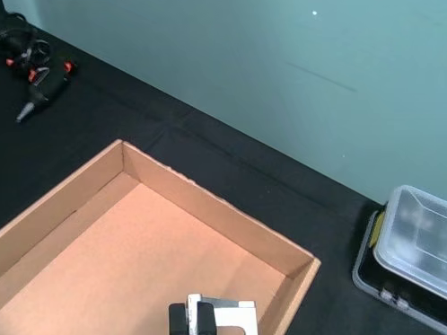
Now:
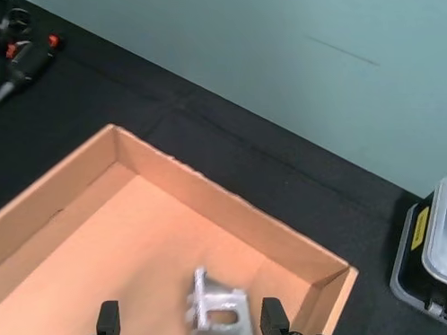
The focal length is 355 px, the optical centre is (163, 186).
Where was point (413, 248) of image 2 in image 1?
[370, 246]
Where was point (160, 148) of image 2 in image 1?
[160, 160]
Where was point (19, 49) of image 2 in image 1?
[39, 75]
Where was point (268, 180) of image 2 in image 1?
[252, 189]
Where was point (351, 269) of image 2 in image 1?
[315, 260]
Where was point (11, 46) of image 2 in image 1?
[32, 71]
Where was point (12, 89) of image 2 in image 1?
[33, 108]
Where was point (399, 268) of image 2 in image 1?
[360, 263]
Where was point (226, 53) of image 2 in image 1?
[221, 77]
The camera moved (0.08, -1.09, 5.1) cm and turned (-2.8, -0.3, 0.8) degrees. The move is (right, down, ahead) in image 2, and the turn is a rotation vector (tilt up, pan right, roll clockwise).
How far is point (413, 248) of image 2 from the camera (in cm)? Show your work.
Same point in image 1: (370, 246)
Lens distortion: small
Without the rotation = (370, 246) rotated by (2.8, 0.3, -0.8) degrees = (372, 226)
Parallax in x = 372 - 413 = -41 px
Pixels from centre = 372 - 163 = 209 px
Depth = (focal length × move right - pixels from centre × move ahead) / parallax = (355 × 0.08 - 209 × 5.1) / (-41) = (28.4 - 1065.9) / (-41) = -1037.5 / (-41) = 25.3 cm
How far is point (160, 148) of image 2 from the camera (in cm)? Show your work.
Same point in image 1: (160, 160)
Lens distortion: small
Without the rotation = (160, 160) rotated by (2.8, 0.3, -0.8) degrees = (161, 143)
Parallax in y = 143 - 148 = -5 px, too small to triangulate
Depth ≈ 32.0 cm
